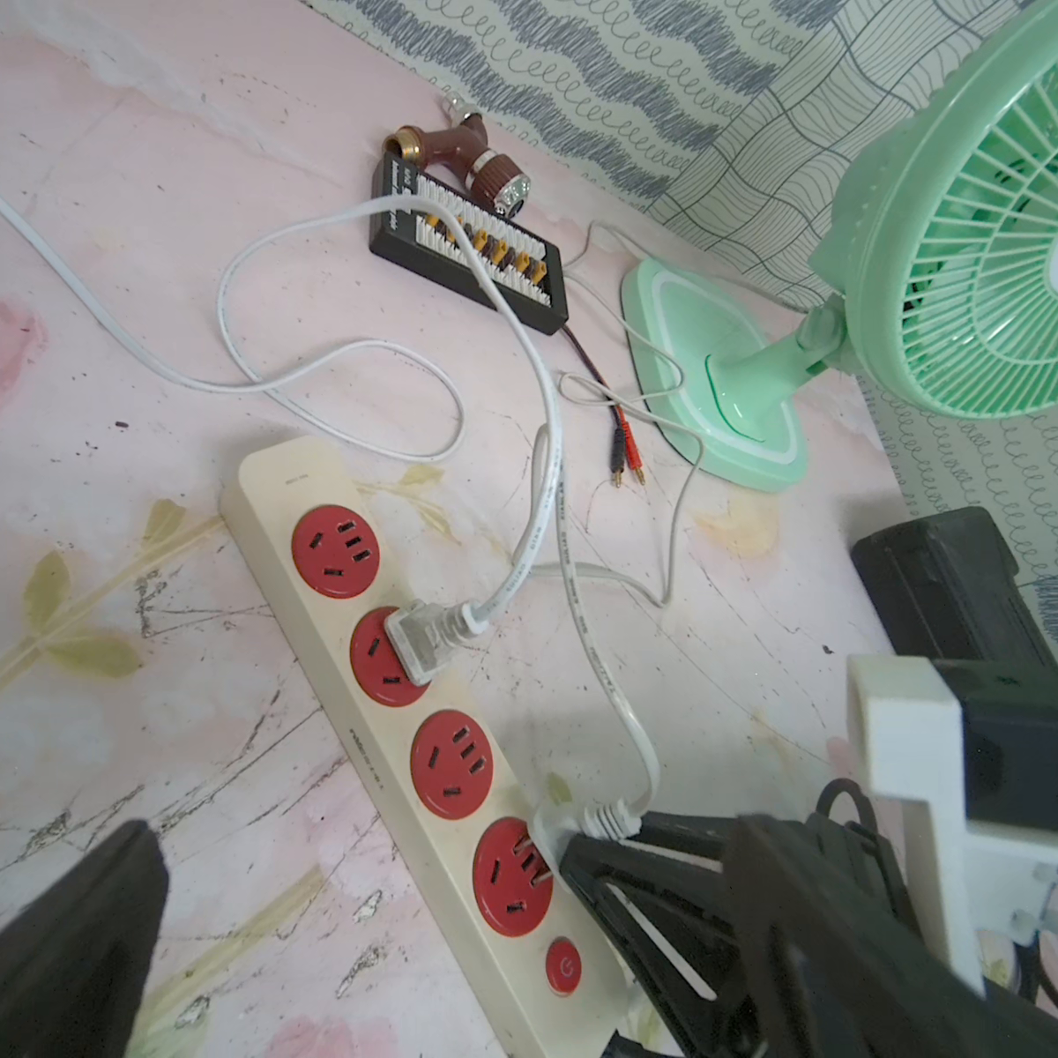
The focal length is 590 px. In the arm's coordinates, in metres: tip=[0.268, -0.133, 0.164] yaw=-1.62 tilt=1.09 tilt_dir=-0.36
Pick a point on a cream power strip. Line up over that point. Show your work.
Cream power strip: pixel (543, 972)
Where the gripper would land: (234, 873)
Error right in the picture ≈ 0.112 m
Error up in the picture ≈ -0.030 m
Picture right, in the arm's axes = (cos(yaw), sin(yaw)) = (cos(-1.62), sin(-1.62)) = (-0.049, -0.999)
Picture up, in the arm's axes = (-sin(yaw), cos(yaw)) = (0.999, -0.049)
Move = error right * picture right + error up * picture up = 0.112 * (-0.049, -0.999) + (-0.030) * (0.999, -0.049) = (-0.035, -0.110) m
Goal = tip + move = (0.268, -0.133) + (-0.035, -0.110) = (0.233, -0.243) m
Distance to move = sqrt((-0.035)^2 + (-0.110)^2) = 0.115 m
Lined up before the move (within 0.02 m)? 0.115 >= 0.02, so no
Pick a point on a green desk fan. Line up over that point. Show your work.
Green desk fan: pixel (1043, 226)
Where the gripper would land: (234, 873)
Error right in the picture ≈ 0.305 m
Error up in the picture ≈ 0.266 m
Picture right, in the arm's axes = (cos(yaw), sin(yaw)) = (cos(-1.62), sin(-1.62)) = (-0.049, -0.999)
Picture up, in the arm's axes = (-sin(yaw), cos(yaw)) = (0.999, -0.049)
Move = error right * picture right + error up * picture up = 0.305 * (-0.049, -0.999) + 0.266 * (0.999, -0.049) = (0.251, -0.318) m
Goal = tip + move = (0.268, -0.133) + (0.251, -0.318) = (0.519, -0.451) m
Distance to move = sqrt(0.251^2 + (-0.318)^2) = 0.405 m
Lined up before the move (within 0.02 m)? 0.405 >= 0.02, so no
